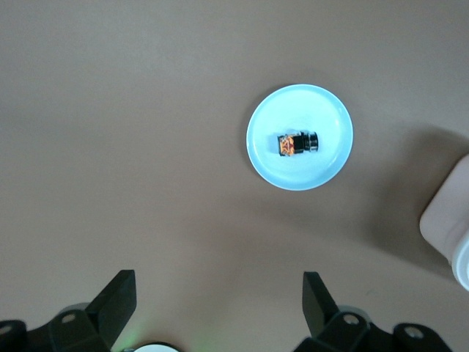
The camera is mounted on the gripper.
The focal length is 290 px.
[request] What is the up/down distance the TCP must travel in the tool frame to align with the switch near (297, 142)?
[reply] up 0.096 m
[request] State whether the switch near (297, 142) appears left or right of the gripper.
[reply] right
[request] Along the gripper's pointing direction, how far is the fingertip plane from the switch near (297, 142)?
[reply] about 0.331 m
